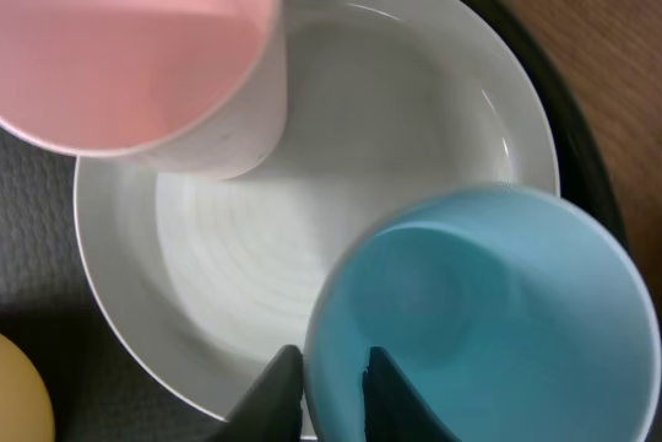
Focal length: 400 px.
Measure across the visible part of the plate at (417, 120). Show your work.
Real span ≈ 18.4 cm
Opposite edges: (103, 311), (503, 43)
Span in pixels = sqrt((503 - 103)^2 + (311 - 43)^2) = 481 px
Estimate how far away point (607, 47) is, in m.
0.18
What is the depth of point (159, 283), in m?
0.17
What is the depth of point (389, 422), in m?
0.06
